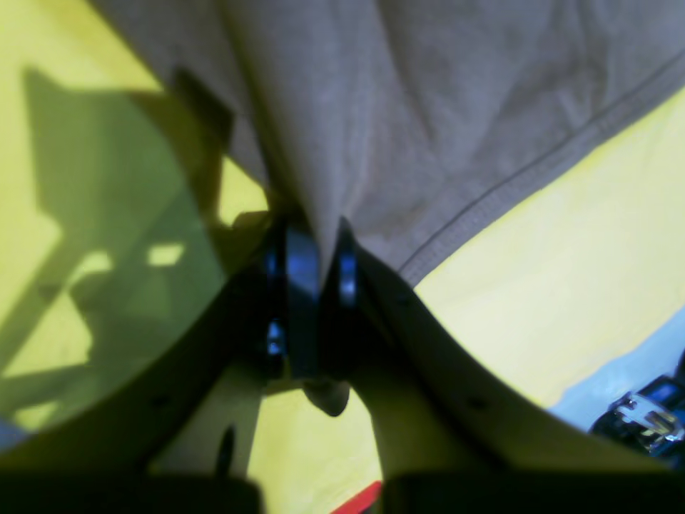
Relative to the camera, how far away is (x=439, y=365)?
6.7 cm

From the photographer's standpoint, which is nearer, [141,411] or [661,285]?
[141,411]

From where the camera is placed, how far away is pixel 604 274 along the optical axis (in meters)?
0.232

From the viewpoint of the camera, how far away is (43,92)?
0.077 metres

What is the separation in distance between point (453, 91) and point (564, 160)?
0.221 feet

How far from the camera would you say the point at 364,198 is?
12.2 cm

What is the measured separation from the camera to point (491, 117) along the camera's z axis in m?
0.137

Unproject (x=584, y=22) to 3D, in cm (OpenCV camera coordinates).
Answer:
(7.9, -7.7, 13.3)

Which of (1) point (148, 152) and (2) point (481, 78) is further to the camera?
(2) point (481, 78)

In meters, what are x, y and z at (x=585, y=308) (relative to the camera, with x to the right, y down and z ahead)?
(0.145, 0.031, 0.245)

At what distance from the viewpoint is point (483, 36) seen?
121mm

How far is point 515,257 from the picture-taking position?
0.185m

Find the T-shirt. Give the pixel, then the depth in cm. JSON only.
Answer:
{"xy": [462, 106], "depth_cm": 12.9}

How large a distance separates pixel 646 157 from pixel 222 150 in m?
0.194

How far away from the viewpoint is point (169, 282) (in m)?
0.114

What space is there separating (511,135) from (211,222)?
110mm

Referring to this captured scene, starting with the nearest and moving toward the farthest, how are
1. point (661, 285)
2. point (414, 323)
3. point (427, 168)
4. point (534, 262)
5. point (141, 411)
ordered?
point (141, 411) → point (414, 323) → point (427, 168) → point (534, 262) → point (661, 285)

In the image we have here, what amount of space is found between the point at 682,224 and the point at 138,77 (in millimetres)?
290
